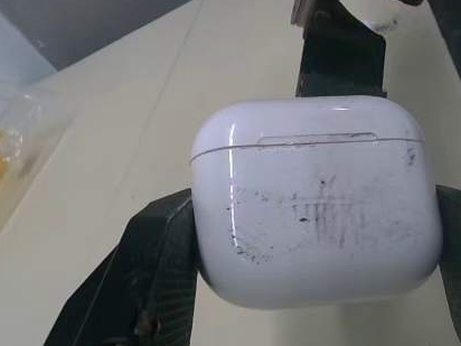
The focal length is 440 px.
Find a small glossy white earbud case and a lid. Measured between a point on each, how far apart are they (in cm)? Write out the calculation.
Small glossy white earbud case: pixel (316, 205), depth ≈ 8.2 cm
Lid: pixel (320, 119), depth ≈ 8.9 cm
Difference in the image plane ≈ 1.7 cm
Depth difference = 8.9 − 8.2 = 0.7 cm
Distance = √(difference in the image plane² + depth difference²) = √(1.7² + 0.7²) = 1.8 cm
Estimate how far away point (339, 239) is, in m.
0.081
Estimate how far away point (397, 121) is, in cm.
9.0
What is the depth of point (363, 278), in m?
0.082
